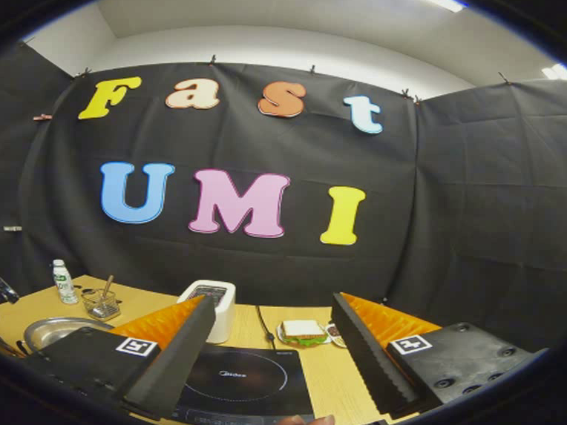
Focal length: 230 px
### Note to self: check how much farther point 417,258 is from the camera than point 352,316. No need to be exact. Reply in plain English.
Point 417,258 sits deeper in the scene than point 352,316, by 706 millimeters.

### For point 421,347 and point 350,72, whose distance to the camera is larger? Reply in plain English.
For point 421,347 versus point 350,72, the deeper object is point 350,72.

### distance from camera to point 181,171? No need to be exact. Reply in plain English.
Seen from the camera, point 181,171 lies at a depth of 759 millimeters.

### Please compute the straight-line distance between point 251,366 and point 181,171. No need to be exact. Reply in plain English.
In the real scene, point 251,366 and point 181,171 are separated by 744 millimeters, point to point.

